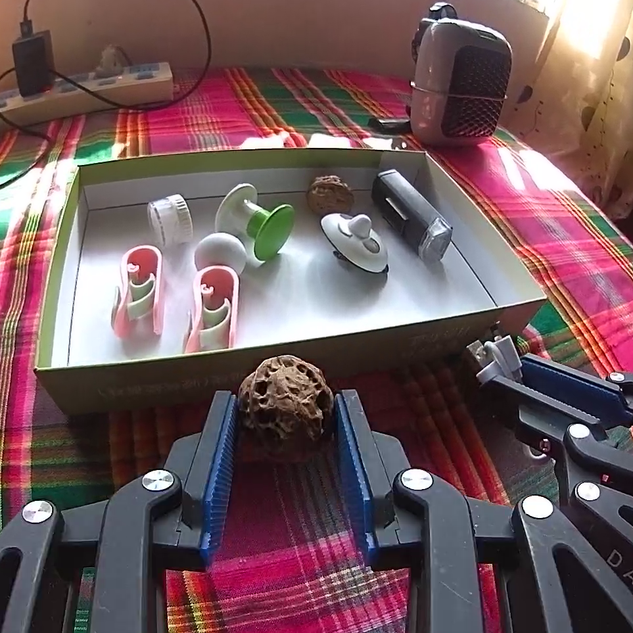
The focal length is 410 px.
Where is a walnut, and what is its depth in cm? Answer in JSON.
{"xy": [330, 193], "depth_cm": 24.2}
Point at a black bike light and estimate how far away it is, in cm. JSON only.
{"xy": [409, 215], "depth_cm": 23.5}
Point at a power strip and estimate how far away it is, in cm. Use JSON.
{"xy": [74, 96], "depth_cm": 33.6}
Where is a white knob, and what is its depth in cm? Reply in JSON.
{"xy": [357, 241], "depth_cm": 21.2}
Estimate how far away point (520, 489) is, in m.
0.15
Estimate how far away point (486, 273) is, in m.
0.23
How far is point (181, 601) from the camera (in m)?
0.11
